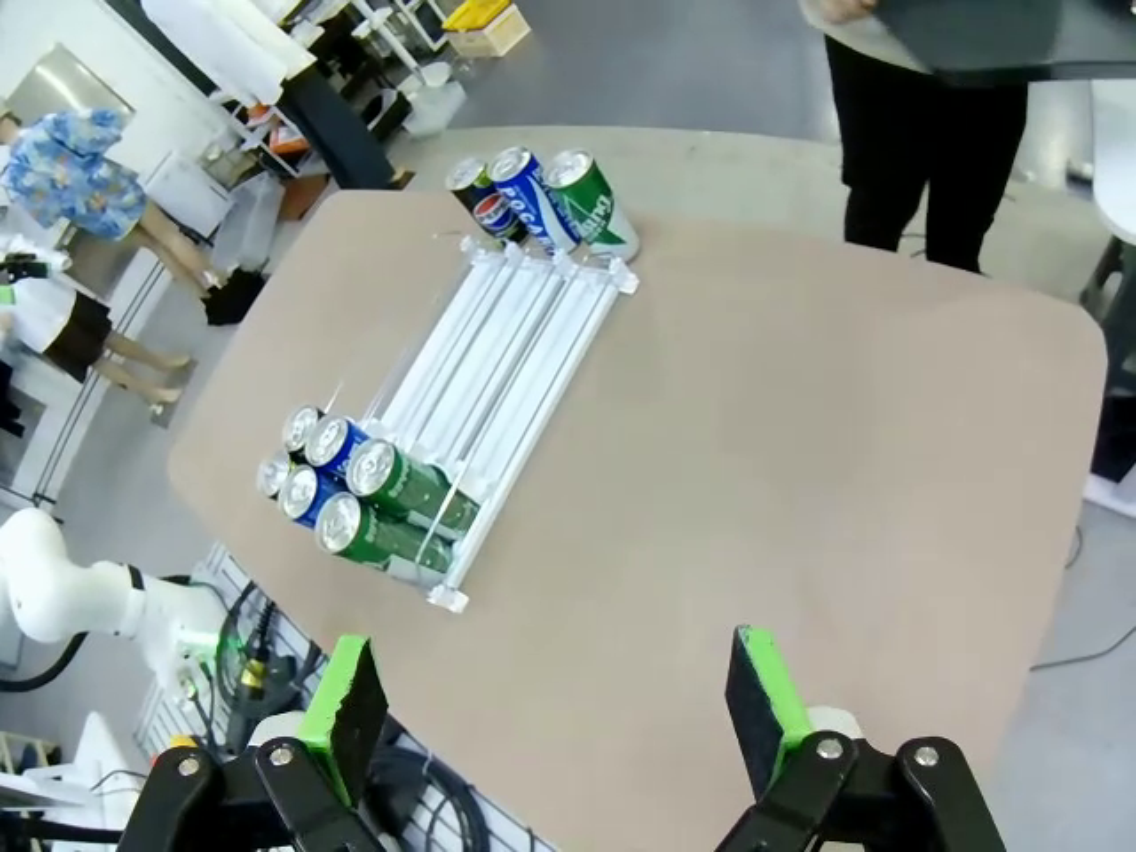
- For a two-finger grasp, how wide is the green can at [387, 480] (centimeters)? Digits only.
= 5.2
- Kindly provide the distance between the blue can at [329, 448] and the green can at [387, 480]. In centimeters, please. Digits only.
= 8.3
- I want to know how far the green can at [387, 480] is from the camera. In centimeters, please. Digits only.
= 50.6
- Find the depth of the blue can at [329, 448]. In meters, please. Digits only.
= 0.547
